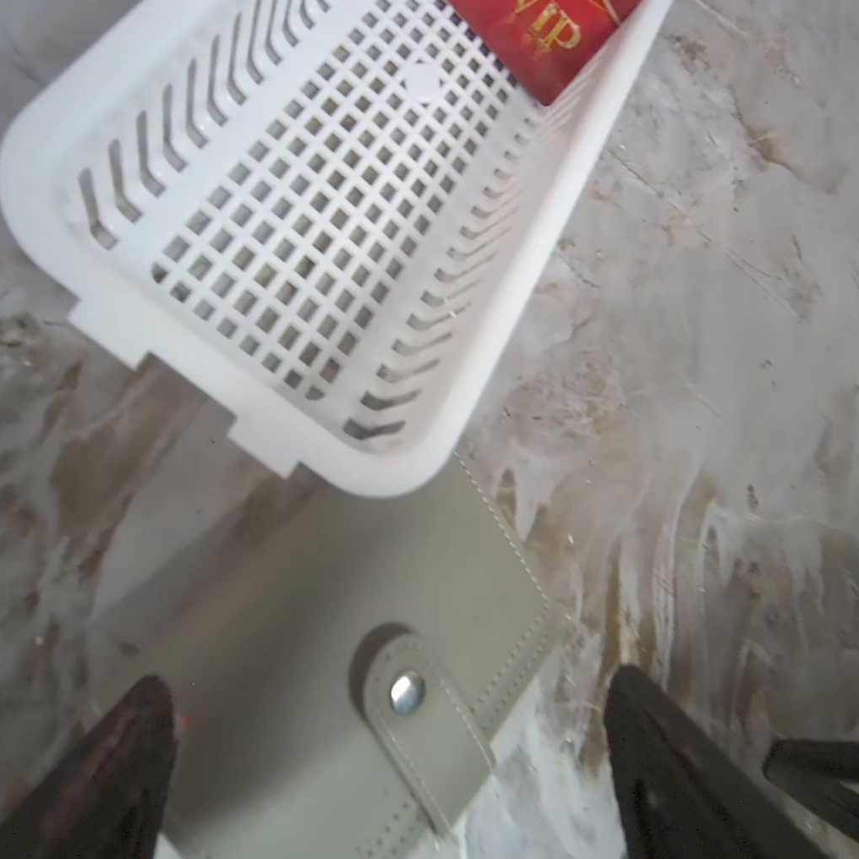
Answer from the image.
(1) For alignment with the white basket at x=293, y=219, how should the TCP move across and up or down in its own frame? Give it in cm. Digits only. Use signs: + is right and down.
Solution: -2.7, -5.3
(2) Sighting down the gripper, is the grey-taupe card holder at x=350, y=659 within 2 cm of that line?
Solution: No.
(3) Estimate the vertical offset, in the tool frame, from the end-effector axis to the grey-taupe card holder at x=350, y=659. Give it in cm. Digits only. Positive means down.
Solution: 3.5
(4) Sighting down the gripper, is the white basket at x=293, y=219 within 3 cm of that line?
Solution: No.
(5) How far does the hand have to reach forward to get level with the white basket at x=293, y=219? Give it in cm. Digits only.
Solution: 10.2
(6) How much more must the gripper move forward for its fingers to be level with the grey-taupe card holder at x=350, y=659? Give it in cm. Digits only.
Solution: 3.5
